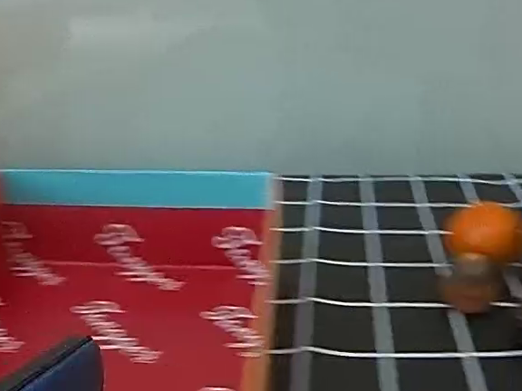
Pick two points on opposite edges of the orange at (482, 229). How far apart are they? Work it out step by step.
True size: about 4.2 cm
Edges: (448, 223), (520, 237)
Apparent size = sqrt((520 - 448)^2 + (237 - 223)^2) = 73 px
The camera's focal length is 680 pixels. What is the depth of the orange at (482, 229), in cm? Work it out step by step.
Distance = focal length * true size / apparent size = 680 * 4.2 / 73 = 39.1 cm
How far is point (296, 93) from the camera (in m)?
0.56
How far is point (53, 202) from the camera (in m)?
0.37
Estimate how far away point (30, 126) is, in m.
0.57
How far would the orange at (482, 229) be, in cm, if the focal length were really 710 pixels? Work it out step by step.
Distance = focal length * true size / apparent size = 710 * 4.2 / 73 = 40.8 cm
